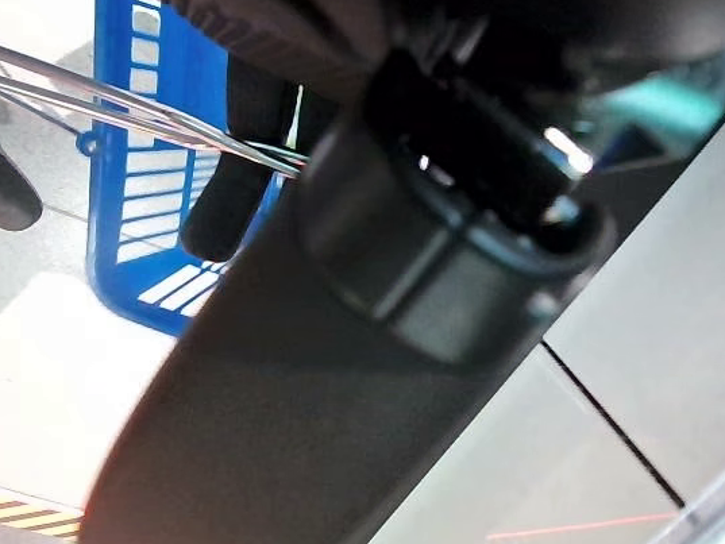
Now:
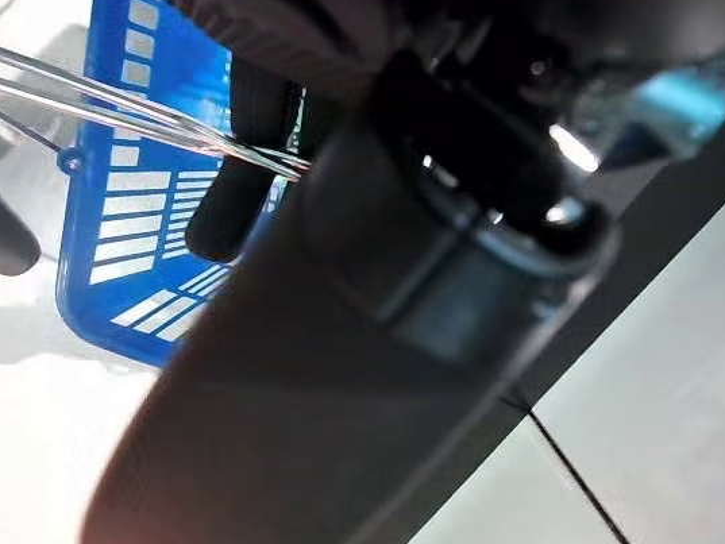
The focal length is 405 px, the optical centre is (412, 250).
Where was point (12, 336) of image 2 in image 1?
[16, 265]
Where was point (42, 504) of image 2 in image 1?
[71, 430]
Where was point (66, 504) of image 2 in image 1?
[94, 429]
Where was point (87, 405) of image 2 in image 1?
[99, 331]
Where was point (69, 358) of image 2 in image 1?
[74, 285]
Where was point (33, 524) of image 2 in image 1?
[65, 450]
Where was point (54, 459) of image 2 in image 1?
[76, 386]
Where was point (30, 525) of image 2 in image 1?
[63, 451]
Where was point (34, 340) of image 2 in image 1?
[37, 268]
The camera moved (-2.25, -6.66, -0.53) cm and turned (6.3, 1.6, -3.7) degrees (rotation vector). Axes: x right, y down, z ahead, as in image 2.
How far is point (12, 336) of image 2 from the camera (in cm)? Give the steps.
Match in image 1: (16, 265)
Lens distortion: small
With the camera's turn undone = (16, 265) rotated by (-6.3, -1.6, 3.7) degrees = (-11, 284)
Parallax in y = 284 − 336 = -52 px
Pixels from centre = 284 − 250 = 34 px
Depth = (focal length × move down − pixels from centre × move ahead) / parallax = (405 × (-6.66) − 34 × (-0.53)) / (-52) = (-2697.3 − (-18.02)) / (-52) = -2679.28 / (-52) = 51.5 cm
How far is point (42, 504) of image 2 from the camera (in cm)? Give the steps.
Match in image 1: (71, 430)
Lens distortion: too large to triangulate
Depth ≈ 62.1 cm
